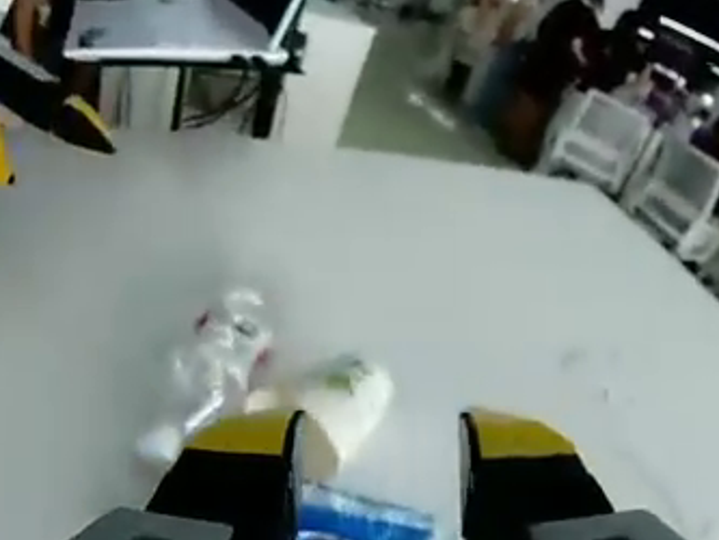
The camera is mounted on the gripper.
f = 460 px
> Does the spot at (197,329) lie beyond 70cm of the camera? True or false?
False
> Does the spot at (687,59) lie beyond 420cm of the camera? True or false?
False
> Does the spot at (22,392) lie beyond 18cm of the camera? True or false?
True
